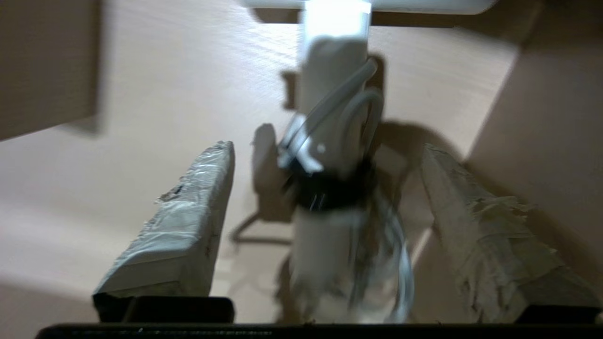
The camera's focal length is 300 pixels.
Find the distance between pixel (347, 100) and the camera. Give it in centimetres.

14.0 cm

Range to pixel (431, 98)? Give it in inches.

7.6 in

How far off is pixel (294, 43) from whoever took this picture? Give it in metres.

0.187 m

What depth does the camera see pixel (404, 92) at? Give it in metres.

0.194 m

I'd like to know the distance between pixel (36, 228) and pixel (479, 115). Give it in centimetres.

33.4 cm

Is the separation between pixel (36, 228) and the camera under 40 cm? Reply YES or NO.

YES

